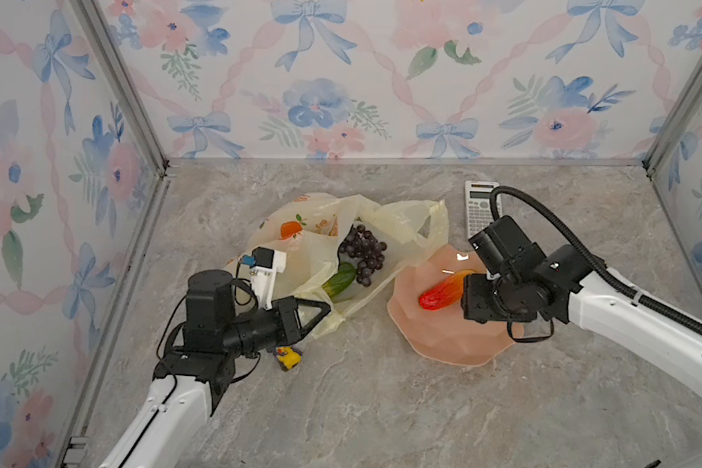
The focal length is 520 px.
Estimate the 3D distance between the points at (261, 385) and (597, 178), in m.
0.89
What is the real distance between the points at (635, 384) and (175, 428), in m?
0.76
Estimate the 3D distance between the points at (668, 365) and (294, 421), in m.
0.58
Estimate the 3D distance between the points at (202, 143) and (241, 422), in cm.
67.8
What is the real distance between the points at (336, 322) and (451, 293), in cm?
26.5
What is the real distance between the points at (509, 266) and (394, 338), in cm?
37.3
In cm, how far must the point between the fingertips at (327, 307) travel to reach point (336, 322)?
3.3
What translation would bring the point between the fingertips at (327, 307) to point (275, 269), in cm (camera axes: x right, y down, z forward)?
-7.2, -6.4, -4.8
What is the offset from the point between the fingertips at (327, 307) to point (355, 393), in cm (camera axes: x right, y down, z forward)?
4.0, 16.2, 7.6
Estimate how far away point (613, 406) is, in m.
0.88
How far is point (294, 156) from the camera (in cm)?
127.2
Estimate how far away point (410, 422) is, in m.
0.86
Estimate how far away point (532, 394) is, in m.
0.89
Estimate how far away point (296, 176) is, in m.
1.22
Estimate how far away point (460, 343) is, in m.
0.94
